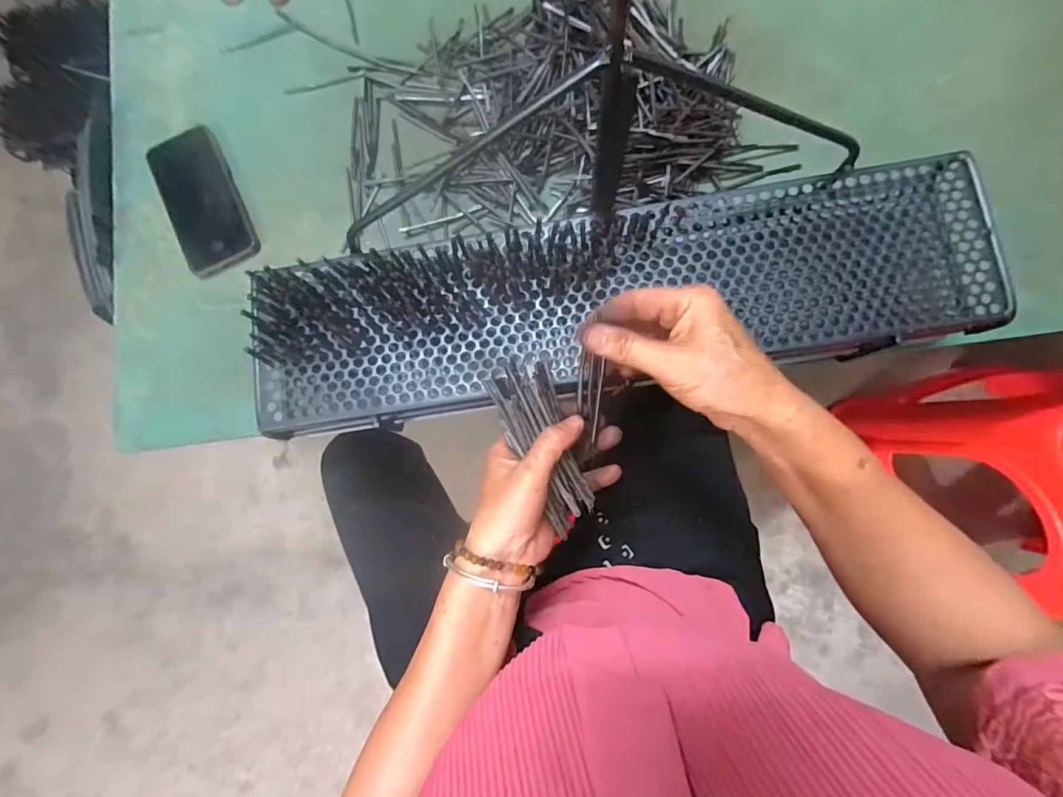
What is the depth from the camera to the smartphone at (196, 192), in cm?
48.9
